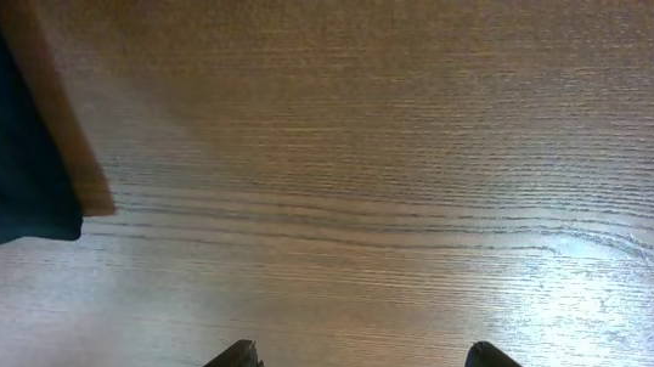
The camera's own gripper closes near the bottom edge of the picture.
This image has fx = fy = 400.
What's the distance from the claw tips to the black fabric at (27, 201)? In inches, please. 9.6 inches
